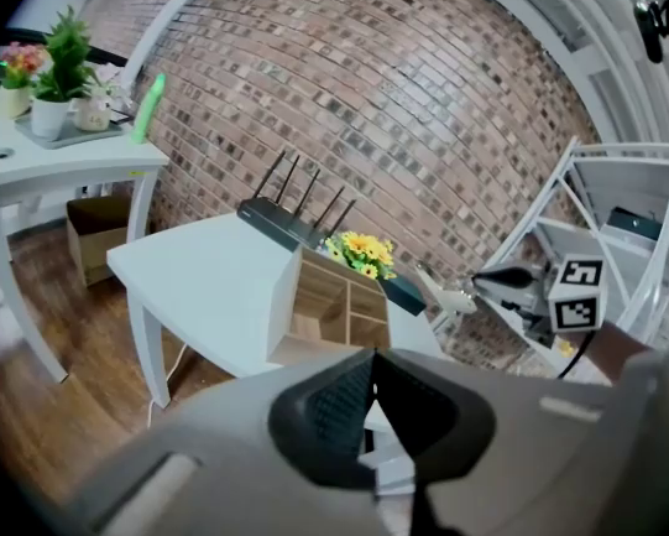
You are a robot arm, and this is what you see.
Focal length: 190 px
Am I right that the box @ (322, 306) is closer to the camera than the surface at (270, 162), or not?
Yes
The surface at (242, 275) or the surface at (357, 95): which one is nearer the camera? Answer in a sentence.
That's the surface at (242, 275).
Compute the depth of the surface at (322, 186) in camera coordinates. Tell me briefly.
About 67.6 cm from the camera.
